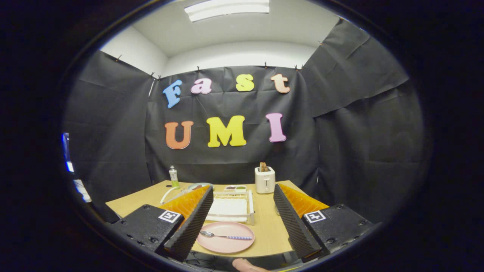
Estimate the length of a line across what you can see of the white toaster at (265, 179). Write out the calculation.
Physical span: about 12.6 cm
Endpoints: (255, 180), (275, 179)
Span in the image = sqrt((275 - 255)^2 + (180 - 179)^2) = 20 px
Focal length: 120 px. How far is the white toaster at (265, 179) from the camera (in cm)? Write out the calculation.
Depth = focal length * physical span / span in the image = 120 * 12.6 / 20 = 75.6 cm
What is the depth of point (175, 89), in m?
1.100
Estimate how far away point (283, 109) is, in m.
1.115
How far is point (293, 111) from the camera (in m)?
1.113
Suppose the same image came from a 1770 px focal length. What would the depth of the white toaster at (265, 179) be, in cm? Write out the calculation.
Depth = focal length * physical span / span in the image = 1770 * 12.6 / 20 = 1115.1 cm
